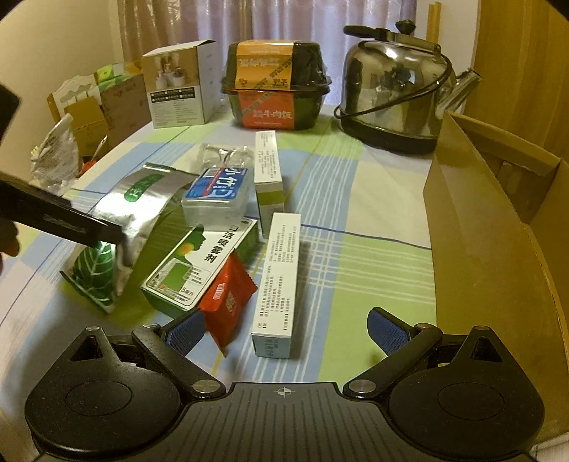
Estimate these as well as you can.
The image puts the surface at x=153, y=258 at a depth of 10 in.
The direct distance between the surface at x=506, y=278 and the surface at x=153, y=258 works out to 12 in.
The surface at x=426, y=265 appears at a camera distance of 10 in.
